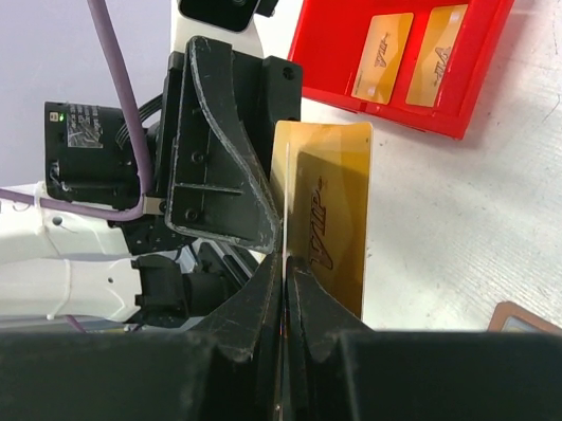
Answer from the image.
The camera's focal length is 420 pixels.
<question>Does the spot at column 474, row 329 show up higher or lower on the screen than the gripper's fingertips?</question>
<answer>In the 2D image, the spot at column 474, row 329 appears lower than the gripper's fingertips.</answer>
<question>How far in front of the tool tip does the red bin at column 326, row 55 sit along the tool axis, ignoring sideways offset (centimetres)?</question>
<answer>Close to 30.2 cm.</answer>
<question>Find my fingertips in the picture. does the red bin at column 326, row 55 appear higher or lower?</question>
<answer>The red bin at column 326, row 55 is higher in the picture.</answer>
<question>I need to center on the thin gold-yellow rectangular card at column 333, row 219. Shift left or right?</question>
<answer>Right, as far as I can tell.</answer>
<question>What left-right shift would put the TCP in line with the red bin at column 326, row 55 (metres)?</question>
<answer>0.037 m right, roughly.</answer>
